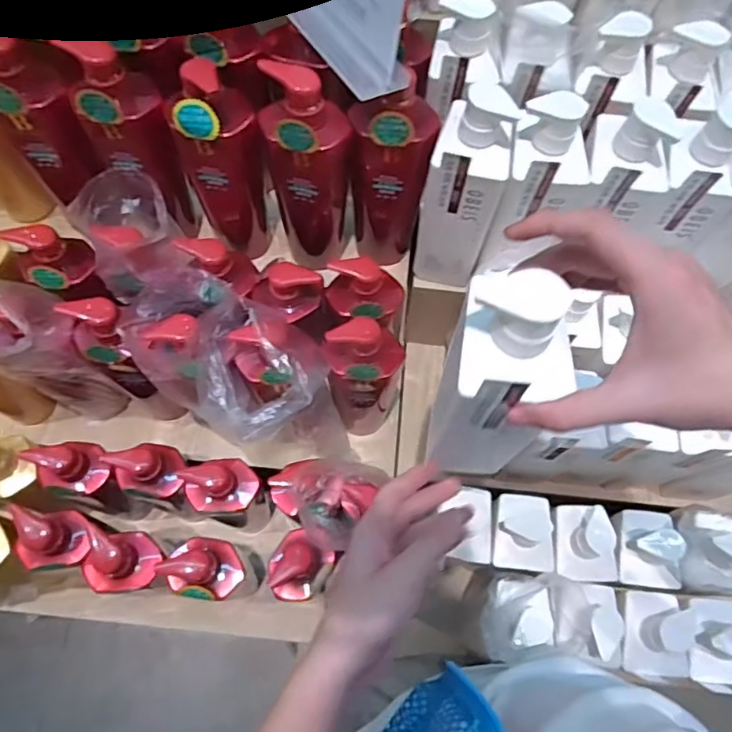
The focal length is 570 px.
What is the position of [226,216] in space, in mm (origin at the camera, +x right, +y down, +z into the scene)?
(-156, -168, 636)

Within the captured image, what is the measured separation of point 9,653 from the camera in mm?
1390

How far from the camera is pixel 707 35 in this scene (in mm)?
529

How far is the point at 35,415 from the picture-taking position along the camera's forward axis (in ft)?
2.492

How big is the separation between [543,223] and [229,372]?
0.346 metres

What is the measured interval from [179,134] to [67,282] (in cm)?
21.8

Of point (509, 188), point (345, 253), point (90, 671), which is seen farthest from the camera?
point (90, 671)

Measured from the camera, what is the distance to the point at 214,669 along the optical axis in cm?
146.6

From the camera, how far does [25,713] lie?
1.362 meters

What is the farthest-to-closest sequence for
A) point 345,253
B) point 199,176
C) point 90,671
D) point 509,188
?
point 90,671 → point 345,253 → point 199,176 → point 509,188

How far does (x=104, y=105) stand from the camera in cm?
50.9

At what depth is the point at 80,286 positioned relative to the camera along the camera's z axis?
63.1 centimetres

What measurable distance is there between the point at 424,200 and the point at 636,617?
498mm

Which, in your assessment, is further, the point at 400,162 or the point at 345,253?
the point at 345,253

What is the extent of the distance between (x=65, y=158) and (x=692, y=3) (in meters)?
0.648

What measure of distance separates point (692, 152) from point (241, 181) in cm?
43.7

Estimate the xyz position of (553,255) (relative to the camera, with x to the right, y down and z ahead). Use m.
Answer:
(0.114, -0.068, 0.347)

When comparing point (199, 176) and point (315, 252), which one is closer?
point (199, 176)

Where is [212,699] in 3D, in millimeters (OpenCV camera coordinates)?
(-391, 848, 1445)

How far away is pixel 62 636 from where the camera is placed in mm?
1420

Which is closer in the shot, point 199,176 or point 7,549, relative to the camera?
point 199,176

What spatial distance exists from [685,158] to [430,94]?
25.0cm

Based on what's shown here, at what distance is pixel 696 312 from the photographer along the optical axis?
11.23 inches
